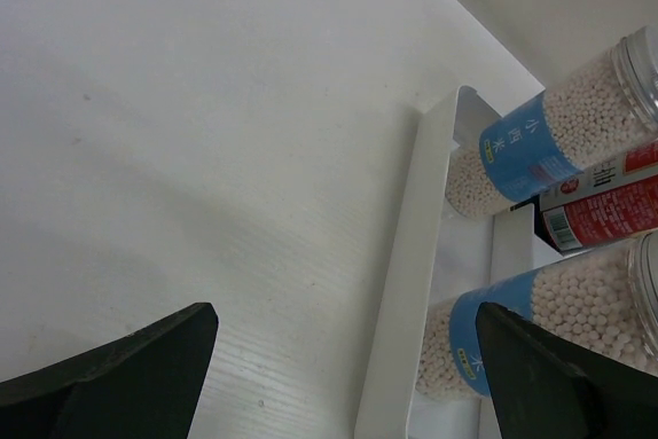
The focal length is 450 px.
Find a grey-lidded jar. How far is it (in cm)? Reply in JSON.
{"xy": [625, 99], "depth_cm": 23.9}
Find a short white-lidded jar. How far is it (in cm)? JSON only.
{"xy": [645, 302], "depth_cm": 16.0}
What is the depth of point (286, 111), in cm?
27.4
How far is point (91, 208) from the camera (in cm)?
19.1
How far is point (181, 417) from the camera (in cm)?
12.4
